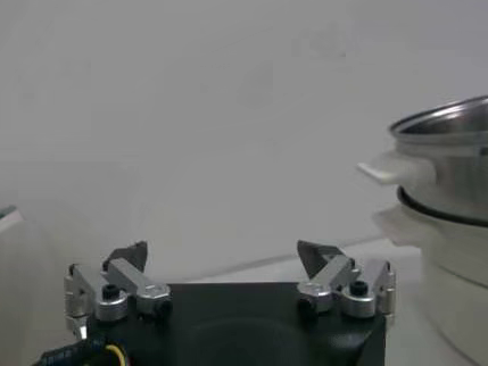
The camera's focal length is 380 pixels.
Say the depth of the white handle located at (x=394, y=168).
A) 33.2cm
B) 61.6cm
A
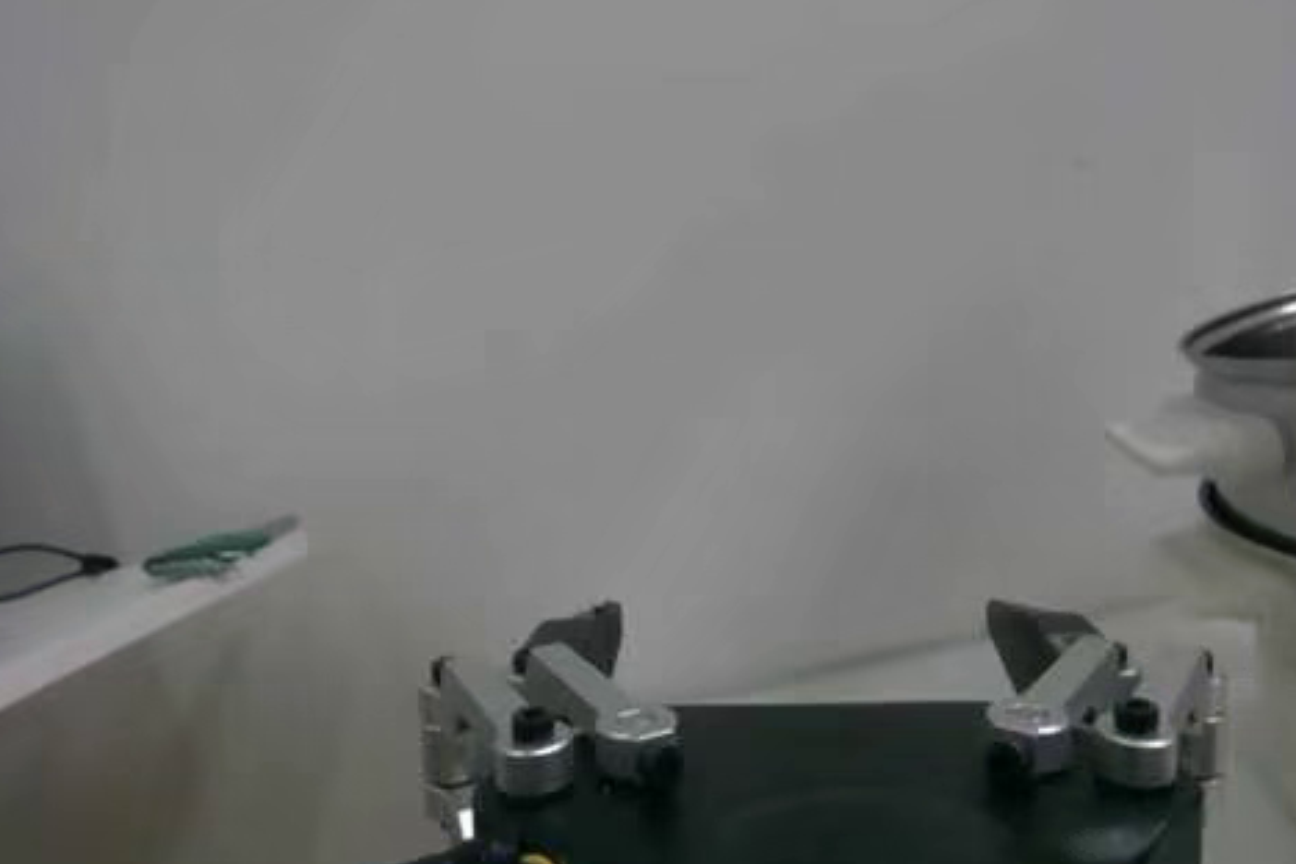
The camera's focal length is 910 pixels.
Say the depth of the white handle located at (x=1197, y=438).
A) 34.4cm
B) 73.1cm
A
